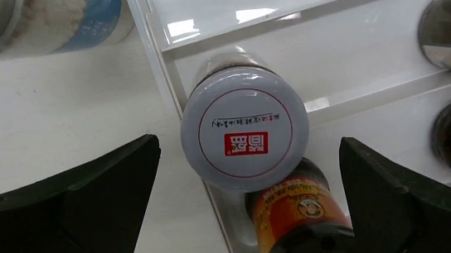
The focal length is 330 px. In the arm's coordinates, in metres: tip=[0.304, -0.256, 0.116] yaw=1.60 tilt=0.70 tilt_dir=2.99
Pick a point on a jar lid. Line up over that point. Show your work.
Jar lid: pixel (245, 125)
Going straight down, the gripper lands at: (246, 141)
Offset right in the image ~ -0.001 m
Offset up in the image ~ 0.008 m
Image right, in the arm's axes = (cos(yaw), sin(yaw)) = (cos(1.60), sin(1.60)) = (-0.029, 1.000)
Image up, in the arm's axes = (-sin(yaw), cos(yaw)) = (-1.000, -0.029)
Move = offset right * image right + offset up * image up = -0.001 * (-0.029, 1.000) + 0.008 * (-1.000, -0.029) = (-0.008, -0.001) m
Target = tip + move = (0.304, -0.256) + (-0.008, -0.001) = (0.296, -0.257) m
Distance to move = sqrt((-0.008)**2 + (-0.001)**2) = 0.008 m
Already lined up (within 0.02 m)? 0.008 < 0.02, so yes
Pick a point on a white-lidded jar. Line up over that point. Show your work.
White-lidded jar: pixel (63, 4)
Going straight down, the gripper lands at: (246, 141)
Offset right in the image ~ -0.073 m
Offset up in the image ~ 0.061 m
Image right, in the arm's axes = (cos(yaw), sin(yaw)) = (cos(1.60), sin(1.60)) = (-0.029, 1.000)
Image up, in the arm's axes = (-sin(yaw), cos(yaw)) = (-1.000, -0.029)
Move = offset right * image right + offset up * image up = -0.073 * (-0.029, 1.000) + 0.061 * (-1.000, -0.029) = (-0.059, -0.075) m
Target = tip + move = (0.304, -0.256) + (-0.059, -0.075) = (0.245, -0.331) m
Distance to move = sqrt((-0.059)**2 + (-0.075)**2) = 0.095 m
Already lined up (within 0.02 m)? 0.095 >= 0.02, so no
